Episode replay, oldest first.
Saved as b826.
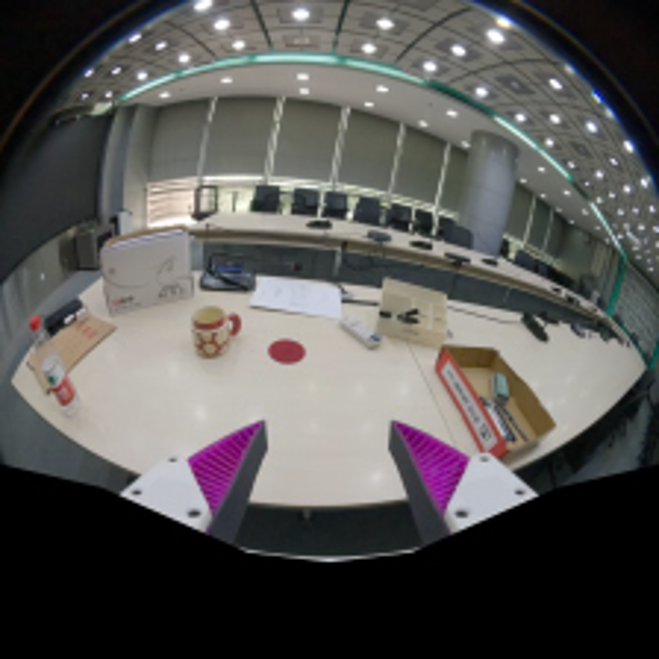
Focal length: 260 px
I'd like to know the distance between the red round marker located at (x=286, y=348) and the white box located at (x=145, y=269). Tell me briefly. Around 51 centimetres, point to point.
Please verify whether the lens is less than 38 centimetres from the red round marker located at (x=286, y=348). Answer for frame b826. No
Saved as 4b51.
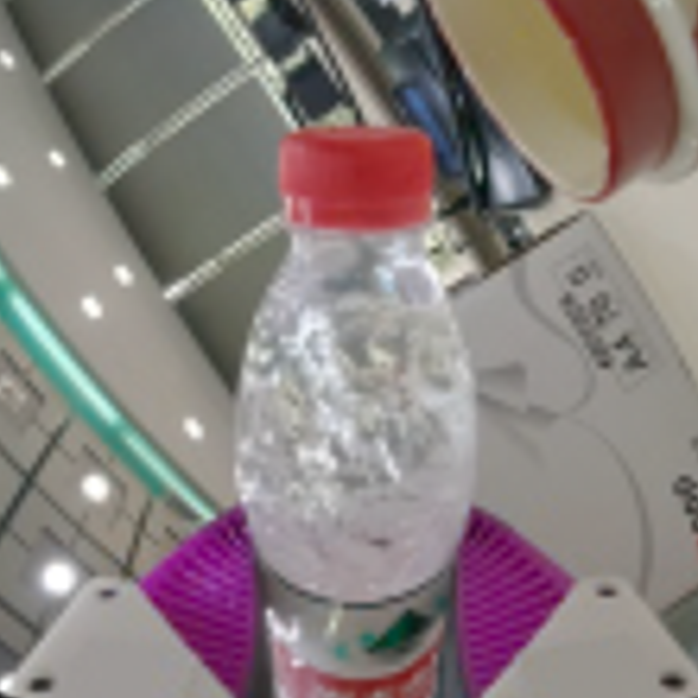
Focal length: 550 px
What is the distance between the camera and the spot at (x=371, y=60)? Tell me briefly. 142 centimetres or so.
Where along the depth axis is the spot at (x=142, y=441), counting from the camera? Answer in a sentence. The depth is 359 centimetres.
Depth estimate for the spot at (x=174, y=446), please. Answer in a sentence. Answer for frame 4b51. It's 390 centimetres away.
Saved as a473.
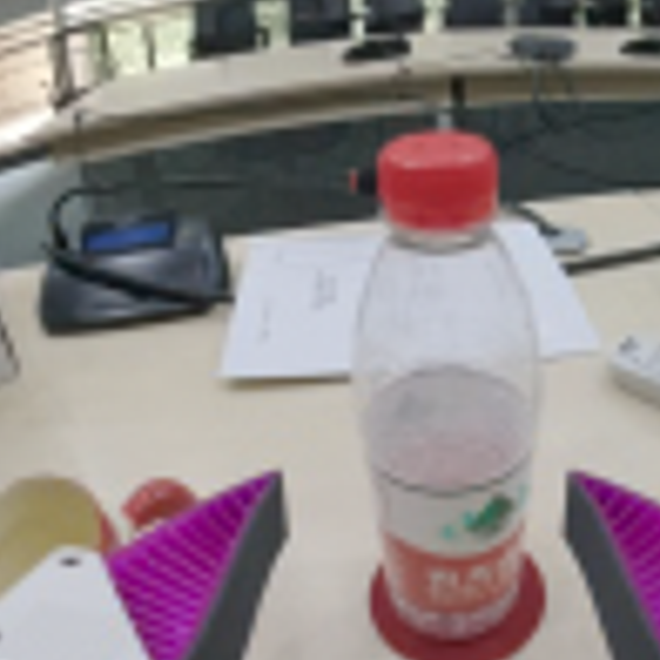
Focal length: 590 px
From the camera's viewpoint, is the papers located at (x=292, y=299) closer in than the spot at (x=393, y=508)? No
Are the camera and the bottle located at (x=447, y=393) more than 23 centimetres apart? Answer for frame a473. No
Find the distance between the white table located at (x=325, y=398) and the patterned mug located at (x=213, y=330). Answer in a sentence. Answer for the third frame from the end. It comes to 28 centimetres.
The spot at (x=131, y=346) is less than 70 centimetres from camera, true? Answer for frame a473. Yes
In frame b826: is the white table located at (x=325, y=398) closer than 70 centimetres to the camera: Yes
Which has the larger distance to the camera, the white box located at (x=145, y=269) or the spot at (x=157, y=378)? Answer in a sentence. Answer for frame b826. The white box located at (x=145, y=269), it's more distant.
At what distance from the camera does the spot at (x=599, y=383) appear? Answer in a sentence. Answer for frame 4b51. It's about 37 centimetres away.
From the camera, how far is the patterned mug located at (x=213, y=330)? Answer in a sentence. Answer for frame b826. That's 52 centimetres.
